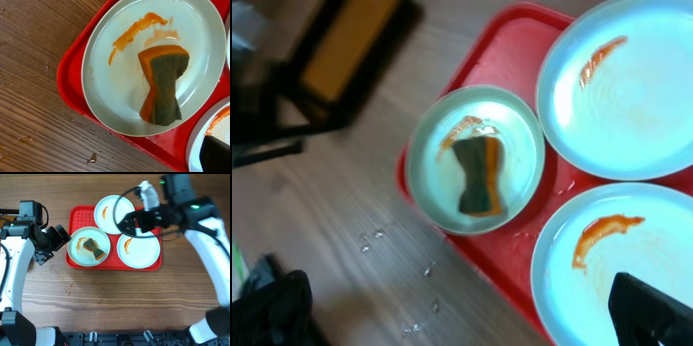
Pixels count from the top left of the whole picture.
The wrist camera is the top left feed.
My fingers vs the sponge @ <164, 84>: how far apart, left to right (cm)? 7.6 to the right
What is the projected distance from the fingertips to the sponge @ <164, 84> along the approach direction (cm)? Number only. 13.4
